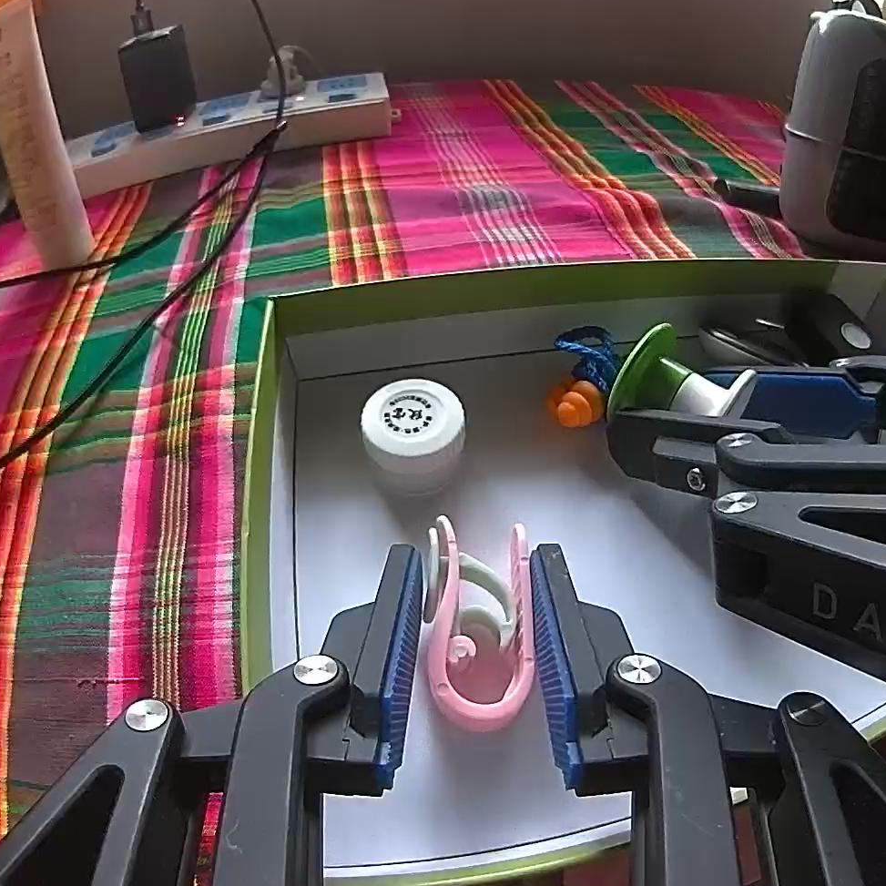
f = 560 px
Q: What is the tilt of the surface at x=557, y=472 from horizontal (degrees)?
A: 2 degrees
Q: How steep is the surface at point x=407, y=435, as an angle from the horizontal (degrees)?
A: 1 degree
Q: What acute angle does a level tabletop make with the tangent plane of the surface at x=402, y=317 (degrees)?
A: 85 degrees
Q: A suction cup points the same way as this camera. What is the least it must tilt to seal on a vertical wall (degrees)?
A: 52 degrees
